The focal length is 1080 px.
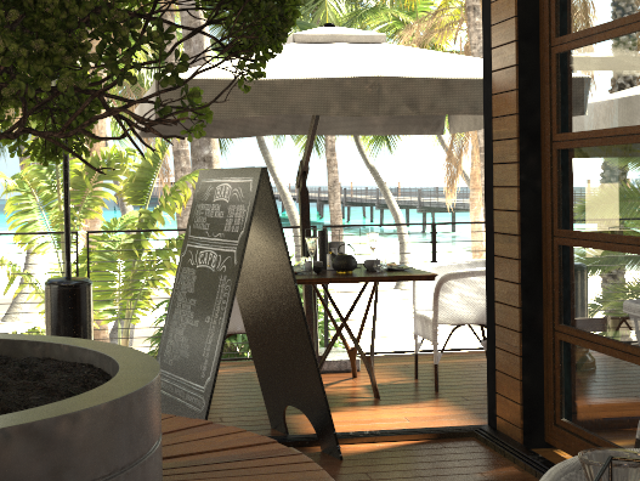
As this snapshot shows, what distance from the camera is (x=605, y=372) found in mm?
4776

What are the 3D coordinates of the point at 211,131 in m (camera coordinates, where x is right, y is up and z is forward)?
(-0.80, 0.81, 7.93)

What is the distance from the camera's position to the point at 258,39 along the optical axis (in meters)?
2.39

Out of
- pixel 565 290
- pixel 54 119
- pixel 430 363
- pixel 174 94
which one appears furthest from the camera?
pixel 430 363

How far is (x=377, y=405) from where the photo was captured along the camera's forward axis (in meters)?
6.40

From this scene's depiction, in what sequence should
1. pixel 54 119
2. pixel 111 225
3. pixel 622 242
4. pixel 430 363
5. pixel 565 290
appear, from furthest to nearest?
pixel 111 225
pixel 430 363
pixel 565 290
pixel 622 242
pixel 54 119

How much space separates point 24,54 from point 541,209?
388cm

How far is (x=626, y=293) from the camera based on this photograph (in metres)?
4.57

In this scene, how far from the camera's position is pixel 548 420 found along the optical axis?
5315 millimetres

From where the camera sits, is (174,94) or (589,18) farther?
(174,94)

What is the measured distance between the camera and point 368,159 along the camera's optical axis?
3848cm

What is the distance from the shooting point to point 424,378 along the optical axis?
23.8ft

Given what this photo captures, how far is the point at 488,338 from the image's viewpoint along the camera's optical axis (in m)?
5.70

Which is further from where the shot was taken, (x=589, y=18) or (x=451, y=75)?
(x=451, y=75)

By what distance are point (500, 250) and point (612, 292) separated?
896mm

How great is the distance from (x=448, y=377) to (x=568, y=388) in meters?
2.18

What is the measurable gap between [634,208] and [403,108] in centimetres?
163

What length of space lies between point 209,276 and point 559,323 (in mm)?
1673

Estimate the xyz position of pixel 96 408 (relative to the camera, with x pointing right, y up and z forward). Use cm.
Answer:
(-48, -36, 230)

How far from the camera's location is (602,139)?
4693mm

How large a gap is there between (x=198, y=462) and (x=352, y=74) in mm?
3080

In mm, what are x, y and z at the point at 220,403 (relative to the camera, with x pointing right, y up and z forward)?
(-598, -976, 6454)
